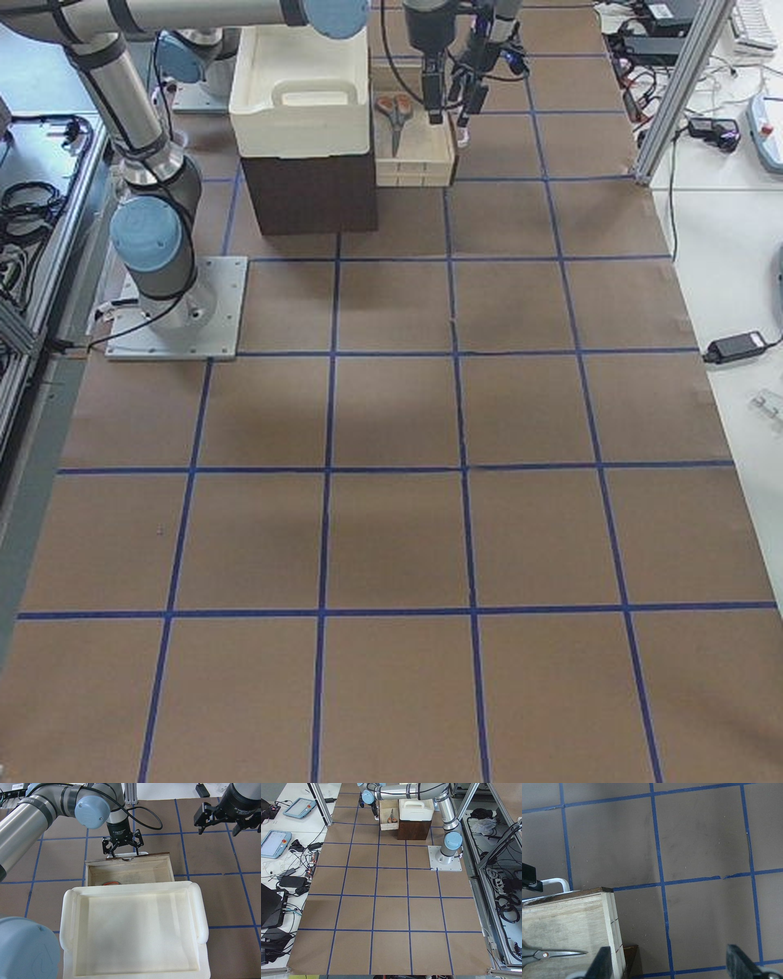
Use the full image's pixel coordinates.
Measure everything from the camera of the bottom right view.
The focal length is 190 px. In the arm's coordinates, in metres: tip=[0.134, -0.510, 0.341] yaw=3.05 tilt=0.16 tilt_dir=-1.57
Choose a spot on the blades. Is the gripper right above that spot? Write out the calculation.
Blades: at (546, 953)
Where the gripper would land: (661, 911)
Error right in the picture ≈ -0.228 m
Error up in the picture ≈ -0.066 m
Picture right, in the arm's axes = (cos(yaw), sin(yaw)) = (cos(3.05), sin(3.05)) = (-0.996, 0.091)
Picture up, in the arm's axes = (-sin(yaw), cos(yaw)) = (-0.091, -0.996)
Move = error right · picture right + error up · picture up = -0.228 · (-0.996, 0.091) + (-0.066) · (-0.091, -0.996) = (0.233, 0.045) m
Goal = tip + move = (0.134, -0.510) + (0.233, 0.045) = (0.367, -0.465) m
Distance to move = √(0.233² + 0.045²) = 0.237 m
Lined up (within 0.02 m)? 0.237 ≥ 0.02, so no
